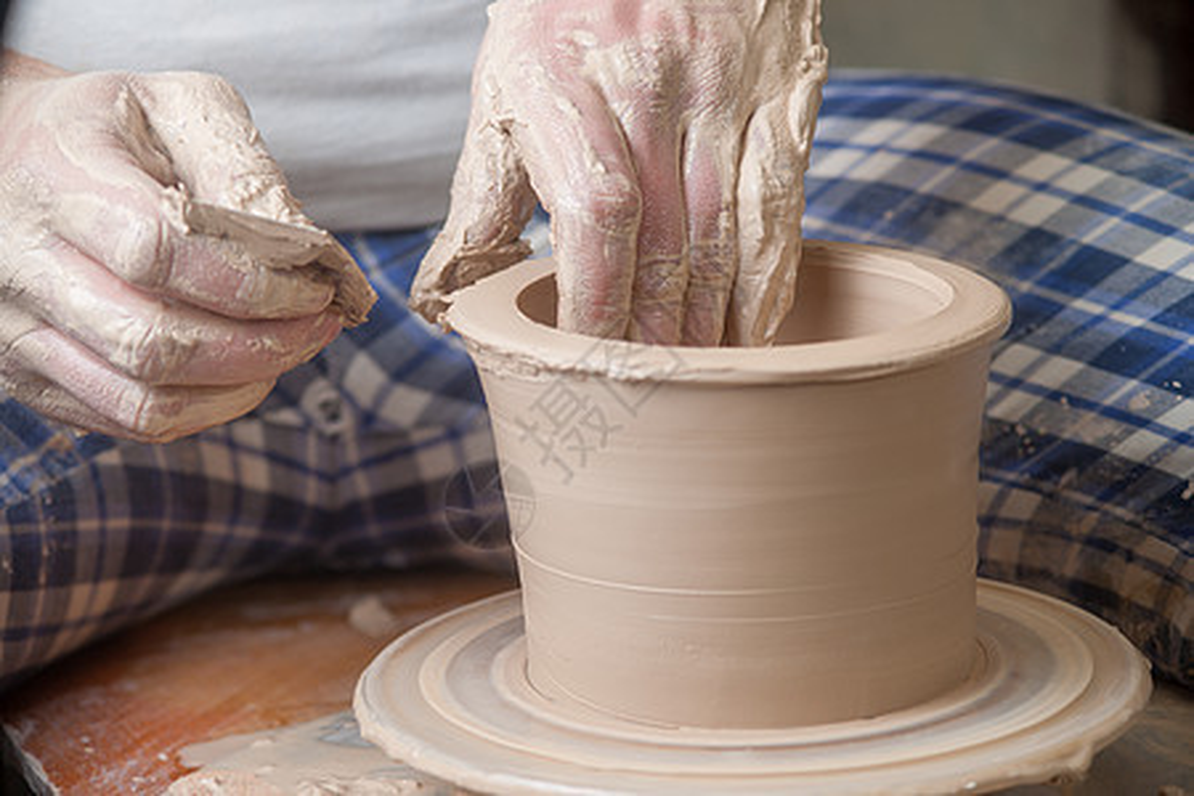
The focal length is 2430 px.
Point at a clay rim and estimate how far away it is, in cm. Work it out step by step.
Location: (738, 364)
Opposite edges: (452, 327), (1009, 317)
Size in the image = sqrt((1009 - 452)**2 + (327 - 317)**2) = 557 px
Real size ~ 16.8 cm
Depth = focal length * real size / size in the image = 2430 * 16.8 / 557 = 73.3 cm
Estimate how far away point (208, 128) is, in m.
0.82
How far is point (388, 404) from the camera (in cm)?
106.3
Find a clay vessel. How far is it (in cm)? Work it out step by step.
Location: (746, 497)
Opposite edges: (513, 529), (975, 465)
Size in the image = sqrt((975 - 513)**2 + (529 - 465)**2) = 466 px
Real size ~ 14.1 cm
Depth = focal length * real size / size in the image = 2430 * 14.1 / 466 = 73.5 cm
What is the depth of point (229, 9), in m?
1.06
